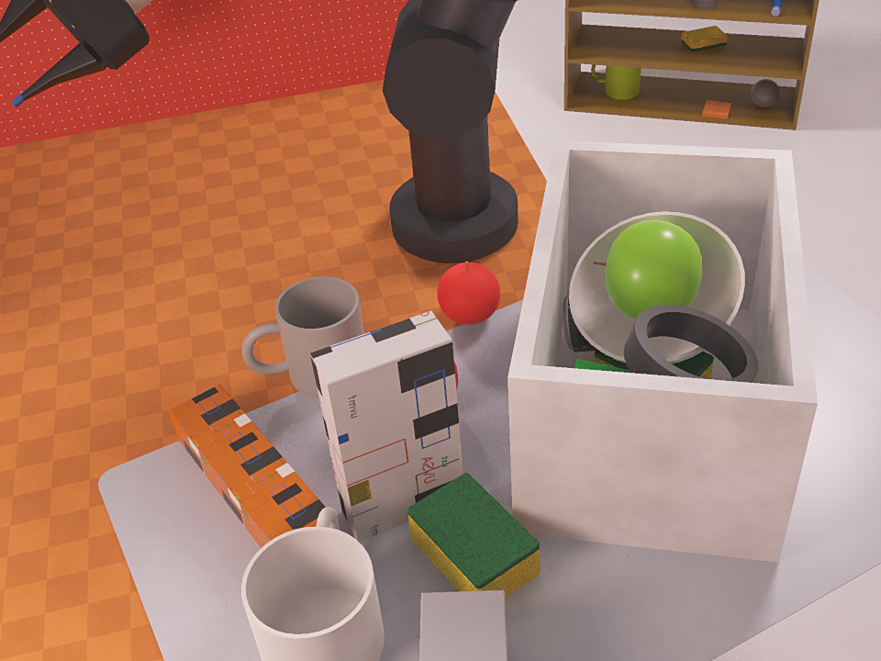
Q: Out of the sponge near (x=473, y=538) and the mug near (x=307, y=312), which one is the farther away?
A: mug
Q: Please tell me the depth of the box near (x=390, y=420) as seen from the camera. (Unit: inches)
A: 29.8
Q: What depth does the camera see the spot at (x=544, y=116) at? (Unit: inches)
A: 101.8
Q: Along the viewing direction, how far away is the spot at (x=752, y=280)? (Unit: inches)
A: 38.3
